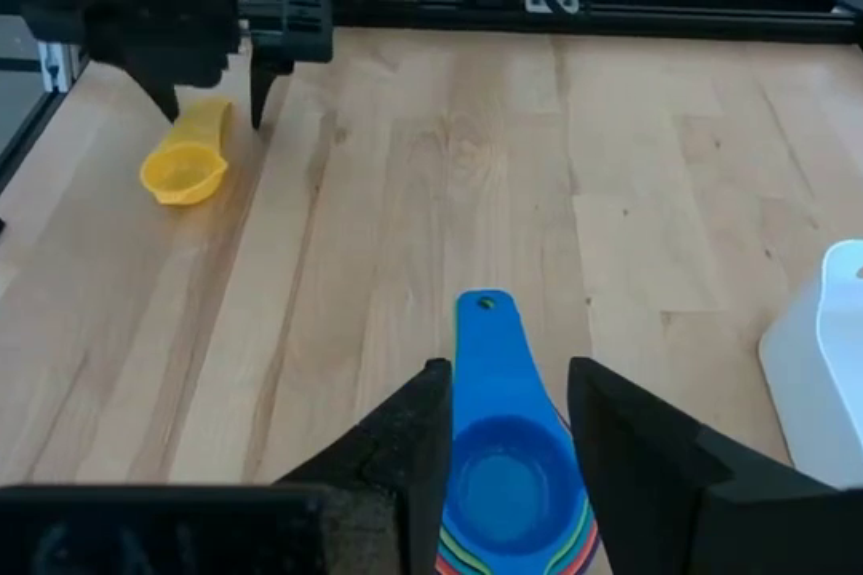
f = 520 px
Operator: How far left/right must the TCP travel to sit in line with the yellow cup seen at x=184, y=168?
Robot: Left by 20.5 cm
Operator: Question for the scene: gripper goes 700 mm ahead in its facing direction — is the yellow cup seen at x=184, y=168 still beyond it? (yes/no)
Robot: No
